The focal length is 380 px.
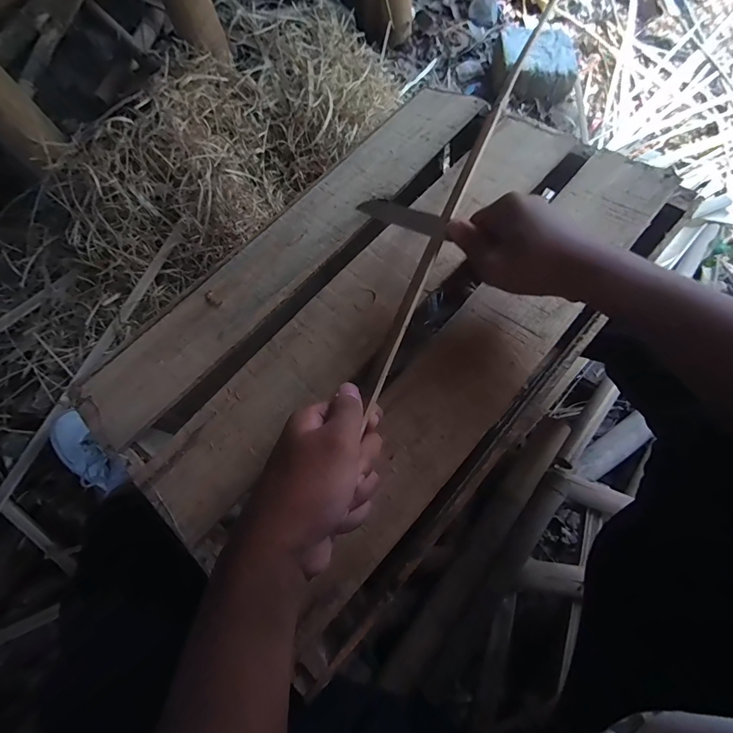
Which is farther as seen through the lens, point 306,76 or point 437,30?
point 437,30

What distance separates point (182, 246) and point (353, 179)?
508mm

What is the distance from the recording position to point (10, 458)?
0.706 meters

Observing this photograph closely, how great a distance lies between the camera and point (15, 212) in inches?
37.04

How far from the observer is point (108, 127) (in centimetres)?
75.3

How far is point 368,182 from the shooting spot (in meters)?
0.452

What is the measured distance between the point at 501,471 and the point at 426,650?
0.936 ft

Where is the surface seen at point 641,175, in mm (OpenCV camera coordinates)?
(296, -206, 406)

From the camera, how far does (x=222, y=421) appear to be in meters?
0.353

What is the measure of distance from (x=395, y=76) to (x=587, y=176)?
87.3cm

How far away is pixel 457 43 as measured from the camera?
1.119 metres

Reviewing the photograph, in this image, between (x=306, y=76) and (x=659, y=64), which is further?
(x=659, y=64)

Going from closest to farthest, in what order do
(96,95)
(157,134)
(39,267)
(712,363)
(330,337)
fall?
(712,363) < (330,337) < (157,134) < (39,267) < (96,95)

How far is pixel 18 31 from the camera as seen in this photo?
2.988ft

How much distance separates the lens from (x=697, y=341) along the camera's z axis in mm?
272

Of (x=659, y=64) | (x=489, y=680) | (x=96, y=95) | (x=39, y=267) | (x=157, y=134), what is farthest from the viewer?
(x=659, y=64)

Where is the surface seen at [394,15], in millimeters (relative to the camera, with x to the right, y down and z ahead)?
(78, -973, 1045)

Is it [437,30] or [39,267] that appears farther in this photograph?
[437,30]

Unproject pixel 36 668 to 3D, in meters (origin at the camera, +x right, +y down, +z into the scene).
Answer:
(-0.529, 0.484, 0.604)

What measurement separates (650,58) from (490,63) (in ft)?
1.549

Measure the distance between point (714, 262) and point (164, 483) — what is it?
3.643ft

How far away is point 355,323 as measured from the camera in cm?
37.9

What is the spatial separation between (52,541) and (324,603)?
65.2 centimetres
